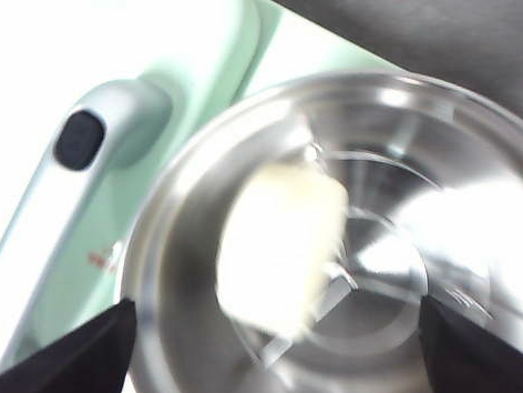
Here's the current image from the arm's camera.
Query: How much lateral travel brings the tool tip in line with the steamer?
(A) left: 3.2 cm
(B) right: 3.2 cm
Result: (B) right: 3.2 cm
Query: fingers to the smooth plain bun how far
(A) 2.9 cm
(B) 5.4 cm
(C) 1.6 cm
Result: (B) 5.4 cm
Query: What is the remaining forward travel for the fingers to reach the steamer?
(A) 30.9 cm
(B) 15.0 cm
(C) 7.3 cm
(D) 63.6 cm
Result: (C) 7.3 cm
